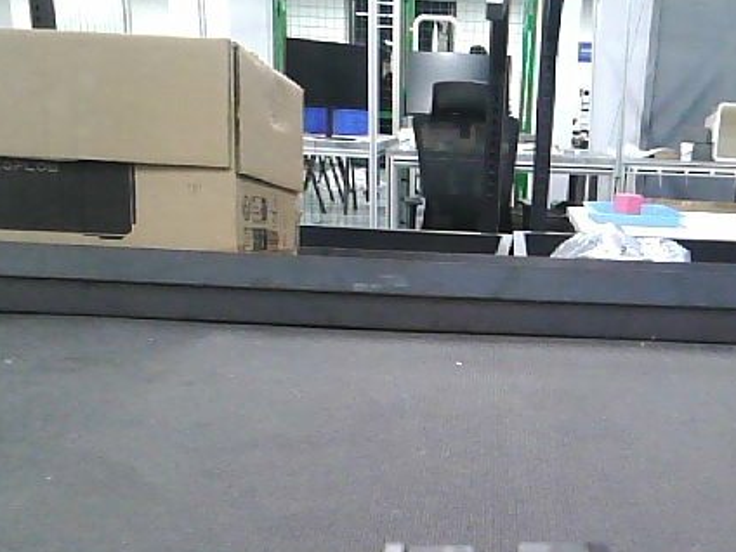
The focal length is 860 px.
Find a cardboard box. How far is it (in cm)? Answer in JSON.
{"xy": [84, 138], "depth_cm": 88.5}
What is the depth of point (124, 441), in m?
0.60
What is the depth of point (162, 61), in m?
0.87
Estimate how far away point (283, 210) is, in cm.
106.0
